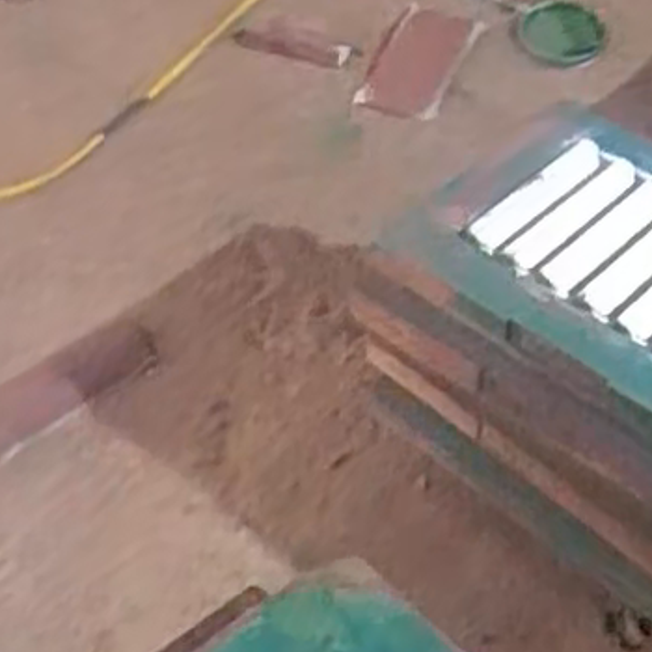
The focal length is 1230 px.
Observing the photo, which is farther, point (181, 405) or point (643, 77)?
point (643, 77)

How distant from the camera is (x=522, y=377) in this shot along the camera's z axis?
100.9cm

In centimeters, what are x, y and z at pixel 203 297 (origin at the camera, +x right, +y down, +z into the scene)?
(-13.8, -3.0, 141.0)

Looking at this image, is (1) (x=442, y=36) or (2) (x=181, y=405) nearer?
(2) (x=181, y=405)

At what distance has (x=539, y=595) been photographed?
114.1cm

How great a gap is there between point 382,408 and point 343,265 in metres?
0.244

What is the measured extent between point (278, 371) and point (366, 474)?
0.564 feet

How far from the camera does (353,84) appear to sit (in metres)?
1.676

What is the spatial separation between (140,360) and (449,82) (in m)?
0.581

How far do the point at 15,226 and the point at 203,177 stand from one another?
0.749 feet

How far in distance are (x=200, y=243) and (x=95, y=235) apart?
12.2cm

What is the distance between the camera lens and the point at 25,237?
147.5cm

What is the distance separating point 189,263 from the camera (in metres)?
1.434

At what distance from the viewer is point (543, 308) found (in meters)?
1.019

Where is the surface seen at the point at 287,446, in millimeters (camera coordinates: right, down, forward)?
(-40, 127, 1283)

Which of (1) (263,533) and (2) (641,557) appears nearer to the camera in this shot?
(2) (641,557)

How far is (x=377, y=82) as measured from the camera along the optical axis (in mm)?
1669

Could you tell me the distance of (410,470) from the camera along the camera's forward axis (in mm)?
1216

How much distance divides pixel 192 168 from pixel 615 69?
0.596 metres

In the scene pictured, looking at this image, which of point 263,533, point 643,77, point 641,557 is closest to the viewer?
point 641,557

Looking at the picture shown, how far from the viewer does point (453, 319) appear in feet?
3.373

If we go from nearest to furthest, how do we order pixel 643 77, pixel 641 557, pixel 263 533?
1. pixel 641 557
2. pixel 263 533
3. pixel 643 77

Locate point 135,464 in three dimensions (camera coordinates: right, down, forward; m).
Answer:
(-0.197, 0.144, 1.265)
